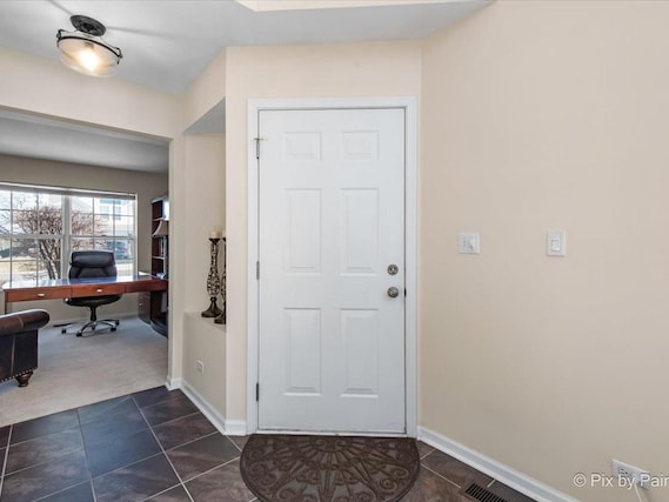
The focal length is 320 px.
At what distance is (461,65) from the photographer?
5.83ft

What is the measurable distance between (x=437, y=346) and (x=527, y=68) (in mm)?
1512

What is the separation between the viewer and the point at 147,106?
2.59m

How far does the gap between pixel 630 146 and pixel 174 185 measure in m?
2.90

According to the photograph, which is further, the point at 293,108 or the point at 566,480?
the point at 293,108

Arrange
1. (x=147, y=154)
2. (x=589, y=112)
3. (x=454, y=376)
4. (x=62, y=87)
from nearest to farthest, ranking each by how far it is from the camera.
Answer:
(x=589, y=112), (x=454, y=376), (x=62, y=87), (x=147, y=154)

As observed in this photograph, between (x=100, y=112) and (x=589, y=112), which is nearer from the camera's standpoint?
(x=589, y=112)

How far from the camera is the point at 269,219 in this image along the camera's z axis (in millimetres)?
2027

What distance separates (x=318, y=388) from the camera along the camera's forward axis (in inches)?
79.6

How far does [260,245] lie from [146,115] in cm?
158

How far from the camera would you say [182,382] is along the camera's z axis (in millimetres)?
2700

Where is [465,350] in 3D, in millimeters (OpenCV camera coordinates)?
(724, 555, 1783)

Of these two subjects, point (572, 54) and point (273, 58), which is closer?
point (572, 54)

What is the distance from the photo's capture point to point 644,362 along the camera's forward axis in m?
1.26

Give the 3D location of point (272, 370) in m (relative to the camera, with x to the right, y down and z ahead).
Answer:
(-0.40, 0.76, 2.04)

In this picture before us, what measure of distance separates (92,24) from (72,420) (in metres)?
2.50

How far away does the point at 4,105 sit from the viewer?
2.06 m

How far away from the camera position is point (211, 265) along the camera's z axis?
2703 millimetres

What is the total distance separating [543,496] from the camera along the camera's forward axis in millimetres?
1495

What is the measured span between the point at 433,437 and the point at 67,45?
9.89 feet

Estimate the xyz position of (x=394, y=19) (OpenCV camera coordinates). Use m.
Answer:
(0.33, -1.28, 1.78)

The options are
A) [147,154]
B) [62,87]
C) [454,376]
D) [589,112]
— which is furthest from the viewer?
[147,154]

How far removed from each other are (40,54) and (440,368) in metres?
3.29
